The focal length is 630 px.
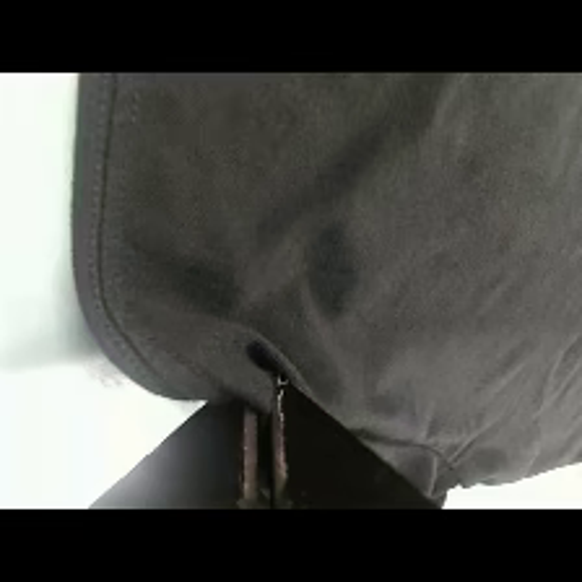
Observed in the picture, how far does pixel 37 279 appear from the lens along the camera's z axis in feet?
0.42

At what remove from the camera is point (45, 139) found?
0.11 meters

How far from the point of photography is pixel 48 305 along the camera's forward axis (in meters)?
0.13

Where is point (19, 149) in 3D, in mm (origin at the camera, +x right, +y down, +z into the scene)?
(-45, -27, 112)

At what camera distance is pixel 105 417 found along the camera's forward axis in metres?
0.16

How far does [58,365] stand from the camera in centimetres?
14.2

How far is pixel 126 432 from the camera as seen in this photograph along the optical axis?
165 mm

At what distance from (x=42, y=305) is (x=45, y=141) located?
0.117 feet

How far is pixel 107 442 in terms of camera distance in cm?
16.3

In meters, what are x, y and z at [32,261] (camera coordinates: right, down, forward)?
(-0.048, -0.008, 0.125)

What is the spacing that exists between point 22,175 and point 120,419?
0.234 feet

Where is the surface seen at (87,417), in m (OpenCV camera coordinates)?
(-0.046, 0.029, 0.154)

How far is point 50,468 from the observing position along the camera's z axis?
0.16 meters

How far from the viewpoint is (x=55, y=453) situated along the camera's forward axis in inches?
6.07
